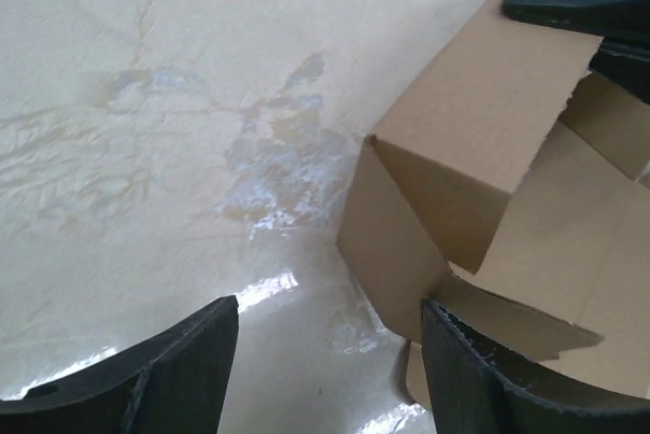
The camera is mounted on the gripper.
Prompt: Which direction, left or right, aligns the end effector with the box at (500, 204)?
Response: right

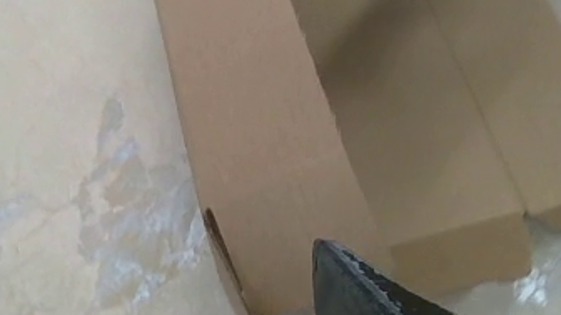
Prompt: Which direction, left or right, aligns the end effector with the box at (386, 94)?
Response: right

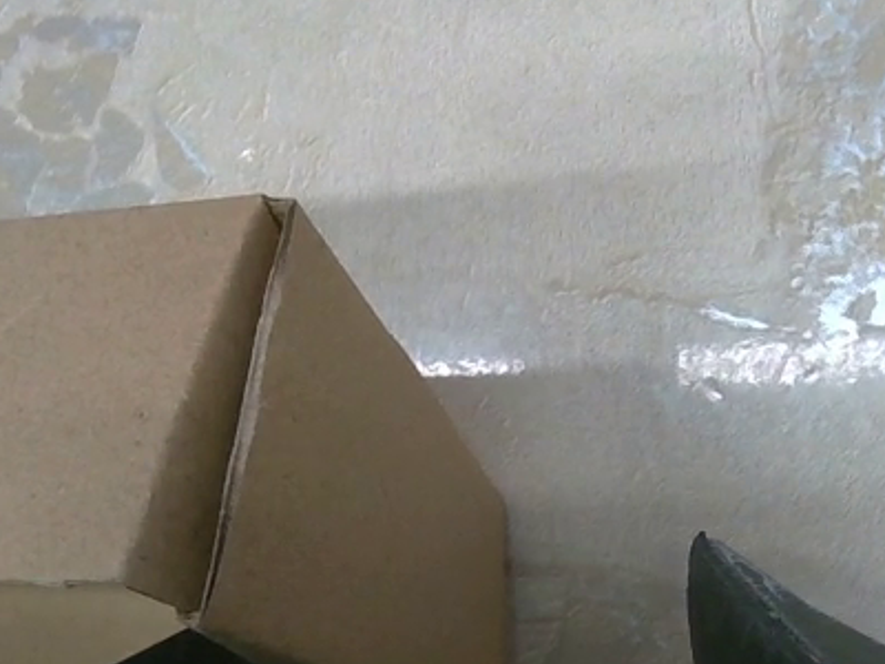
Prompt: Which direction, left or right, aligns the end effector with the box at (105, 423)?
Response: left

